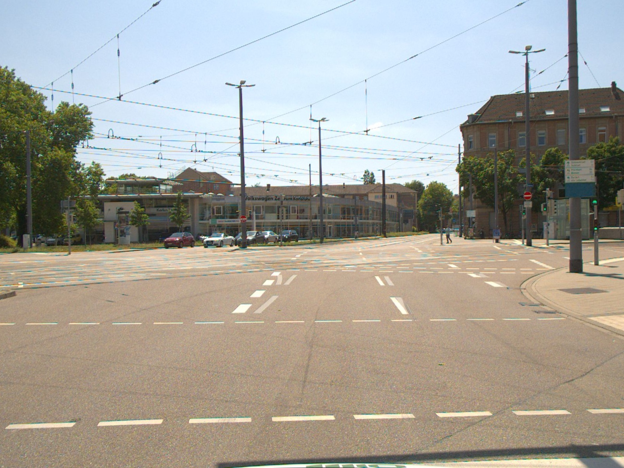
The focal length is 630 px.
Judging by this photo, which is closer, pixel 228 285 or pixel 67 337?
pixel 67 337

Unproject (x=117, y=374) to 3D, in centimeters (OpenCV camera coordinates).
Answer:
(-212, 146, 691)

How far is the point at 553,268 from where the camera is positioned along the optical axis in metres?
23.8

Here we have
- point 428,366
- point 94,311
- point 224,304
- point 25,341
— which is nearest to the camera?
point 428,366

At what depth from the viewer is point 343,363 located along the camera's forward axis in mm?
7535

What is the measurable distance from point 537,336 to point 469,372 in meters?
2.98

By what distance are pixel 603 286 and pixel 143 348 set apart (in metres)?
12.9

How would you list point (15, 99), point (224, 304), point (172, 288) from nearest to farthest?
point (224, 304)
point (172, 288)
point (15, 99)

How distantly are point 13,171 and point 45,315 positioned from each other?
57.0 metres

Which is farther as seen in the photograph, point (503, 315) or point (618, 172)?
point (618, 172)

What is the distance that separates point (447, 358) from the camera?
7.81m

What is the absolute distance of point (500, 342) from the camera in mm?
9026

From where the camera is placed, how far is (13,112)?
6929 cm

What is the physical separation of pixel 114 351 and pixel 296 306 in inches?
218

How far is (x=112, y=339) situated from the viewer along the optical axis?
9.25 meters

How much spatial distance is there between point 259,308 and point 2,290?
8.08 meters

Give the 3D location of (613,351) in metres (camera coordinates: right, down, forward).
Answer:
(4.01, 1.50, 8.33)

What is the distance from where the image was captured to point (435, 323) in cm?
1086

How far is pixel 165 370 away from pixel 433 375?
2.97 m

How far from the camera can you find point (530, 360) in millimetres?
7629

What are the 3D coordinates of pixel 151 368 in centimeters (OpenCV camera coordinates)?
(-183, 146, 721)

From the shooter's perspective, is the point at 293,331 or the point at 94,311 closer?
the point at 293,331

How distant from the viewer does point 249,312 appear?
12449 millimetres
